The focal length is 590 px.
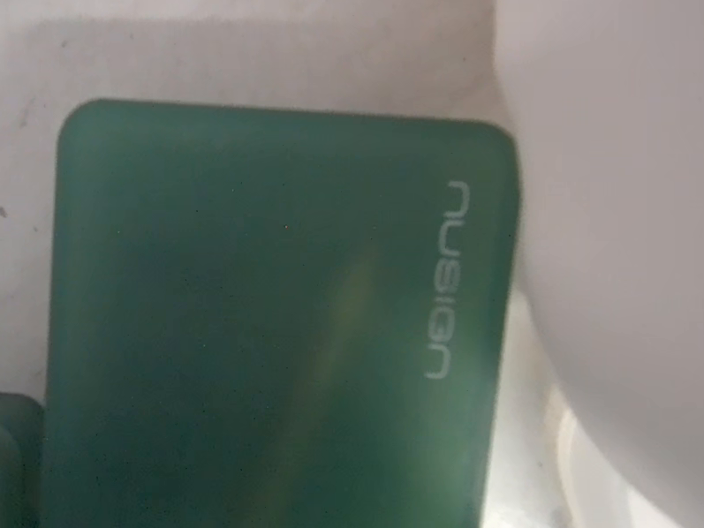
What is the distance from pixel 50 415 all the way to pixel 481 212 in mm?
68

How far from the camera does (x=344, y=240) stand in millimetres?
87

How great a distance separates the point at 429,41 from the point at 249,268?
53 millimetres

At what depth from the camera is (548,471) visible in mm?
124

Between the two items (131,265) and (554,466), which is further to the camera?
(554,466)

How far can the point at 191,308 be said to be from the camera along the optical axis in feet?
0.276

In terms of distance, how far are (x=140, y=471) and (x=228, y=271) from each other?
0.103 feet

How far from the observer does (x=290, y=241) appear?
0.282 feet

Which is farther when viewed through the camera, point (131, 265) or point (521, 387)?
point (521, 387)

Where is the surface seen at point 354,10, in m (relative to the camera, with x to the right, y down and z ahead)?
(-0.001, -0.041, 0.109)

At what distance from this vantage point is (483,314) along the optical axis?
92 millimetres

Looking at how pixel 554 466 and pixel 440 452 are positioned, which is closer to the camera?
pixel 440 452

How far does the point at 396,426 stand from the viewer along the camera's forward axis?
0.297 ft

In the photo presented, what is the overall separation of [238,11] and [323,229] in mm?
45

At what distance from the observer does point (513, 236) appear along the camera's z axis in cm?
9.3

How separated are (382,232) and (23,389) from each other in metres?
0.073

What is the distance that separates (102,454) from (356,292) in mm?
44

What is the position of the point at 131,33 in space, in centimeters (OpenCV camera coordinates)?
(-3.9, -3.9, 10.1)

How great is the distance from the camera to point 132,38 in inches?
4.00

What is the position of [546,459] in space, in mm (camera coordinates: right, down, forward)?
(34, 34, 124)

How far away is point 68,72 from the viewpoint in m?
0.100
